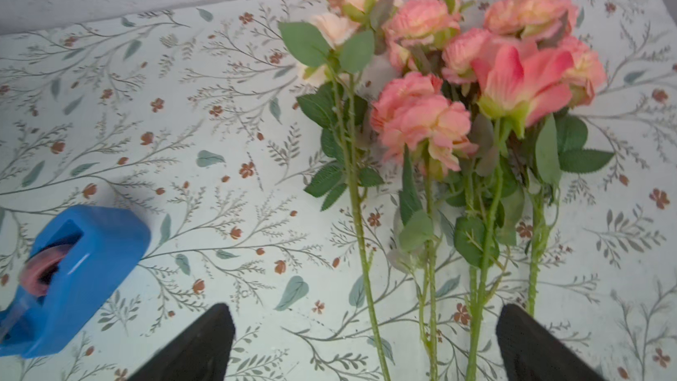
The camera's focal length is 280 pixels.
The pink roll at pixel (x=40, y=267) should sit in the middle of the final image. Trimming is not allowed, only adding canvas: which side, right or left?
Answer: left
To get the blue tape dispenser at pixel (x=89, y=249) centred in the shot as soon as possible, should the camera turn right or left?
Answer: left
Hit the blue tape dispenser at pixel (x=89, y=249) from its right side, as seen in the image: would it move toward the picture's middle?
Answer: no
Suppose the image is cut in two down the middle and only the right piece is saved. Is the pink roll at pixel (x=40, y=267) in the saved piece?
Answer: no
